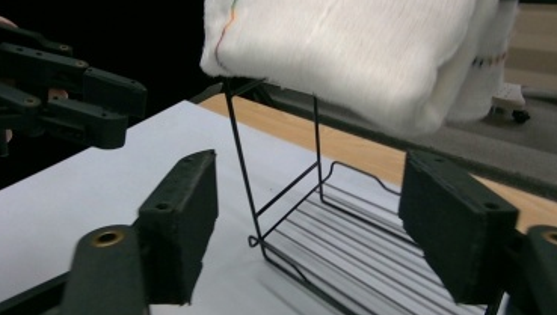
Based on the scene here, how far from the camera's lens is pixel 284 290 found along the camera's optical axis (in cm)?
32.2

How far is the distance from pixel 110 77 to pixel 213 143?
33.7 centimetres

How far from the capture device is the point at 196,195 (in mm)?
80

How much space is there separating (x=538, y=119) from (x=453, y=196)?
6.101 feet

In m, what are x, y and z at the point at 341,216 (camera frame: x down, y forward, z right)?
(0.069, 0.388, 0.075)

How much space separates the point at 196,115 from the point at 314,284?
0.429 meters

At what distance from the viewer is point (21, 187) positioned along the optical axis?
0.513m

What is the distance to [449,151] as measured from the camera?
1422 mm

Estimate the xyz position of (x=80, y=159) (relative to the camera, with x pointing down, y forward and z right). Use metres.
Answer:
(0.003, 0.563, -0.340)

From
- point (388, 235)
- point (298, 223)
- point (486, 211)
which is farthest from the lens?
point (298, 223)

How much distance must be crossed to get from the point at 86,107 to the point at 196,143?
37.2 cm

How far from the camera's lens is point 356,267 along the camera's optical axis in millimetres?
332

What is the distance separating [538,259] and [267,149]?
0.462 meters

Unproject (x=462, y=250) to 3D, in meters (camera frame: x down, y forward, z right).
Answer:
(0.022, 0.075, 0.042)

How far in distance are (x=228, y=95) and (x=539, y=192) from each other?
4.594 feet

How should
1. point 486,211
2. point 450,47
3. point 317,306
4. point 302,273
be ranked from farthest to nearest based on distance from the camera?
point 302,273 → point 317,306 → point 450,47 → point 486,211

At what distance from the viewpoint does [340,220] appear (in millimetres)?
383

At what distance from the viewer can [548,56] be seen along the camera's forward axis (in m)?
1.078

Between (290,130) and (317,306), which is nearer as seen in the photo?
(317,306)

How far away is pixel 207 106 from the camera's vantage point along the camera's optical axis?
0.707 m

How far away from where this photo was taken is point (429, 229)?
0.289ft

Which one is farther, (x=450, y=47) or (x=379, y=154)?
(x=379, y=154)

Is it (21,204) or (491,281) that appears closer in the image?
(491,281)
